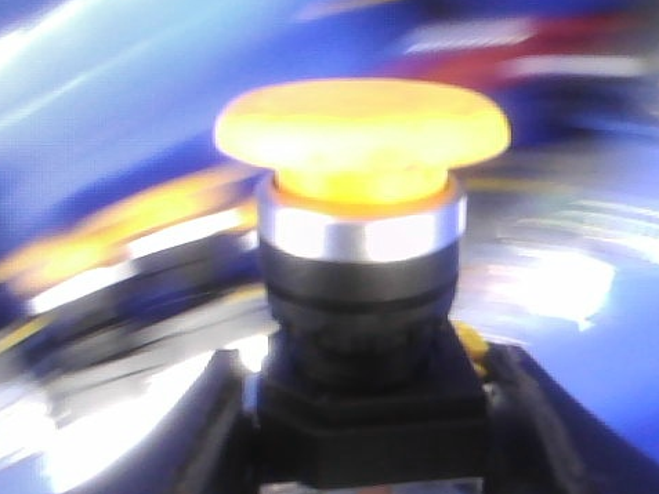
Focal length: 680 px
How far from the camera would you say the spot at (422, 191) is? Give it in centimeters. Roughly 9.3 cm.
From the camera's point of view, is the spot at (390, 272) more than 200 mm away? No
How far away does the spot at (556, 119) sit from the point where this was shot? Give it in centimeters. Roughly 20.7 cm.
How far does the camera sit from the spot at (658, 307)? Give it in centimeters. Depth: 22.7 cm.
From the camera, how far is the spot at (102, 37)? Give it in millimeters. The depth is 223 mm.
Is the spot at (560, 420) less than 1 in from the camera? No
